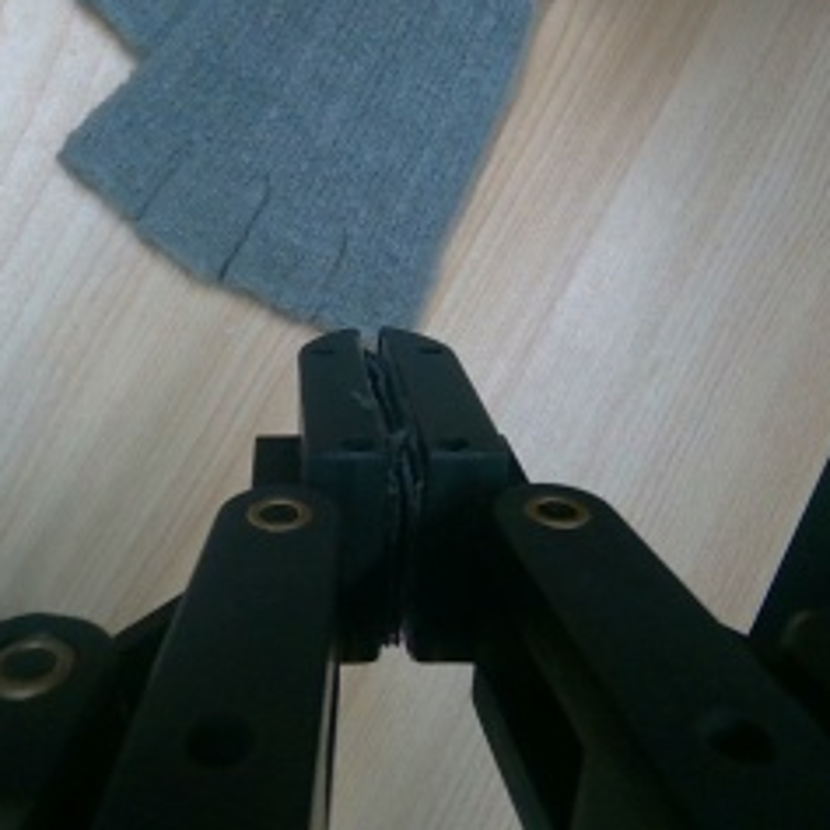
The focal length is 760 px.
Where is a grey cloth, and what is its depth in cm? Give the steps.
Pixel: (285, 141)
Edges: (151, 46), (472, 179)
Span in pixels = sqrt((472 - 151)^2 + (179 - 46)^2) = 347 px
Physical span ≈ 8.6 cm
Distance from the camera = focal length * physical span / span in pixels = 760 * 8.6 / 347 = 18.8 cm
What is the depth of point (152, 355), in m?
0.182
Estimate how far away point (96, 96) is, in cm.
18.7
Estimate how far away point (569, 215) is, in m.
0.196
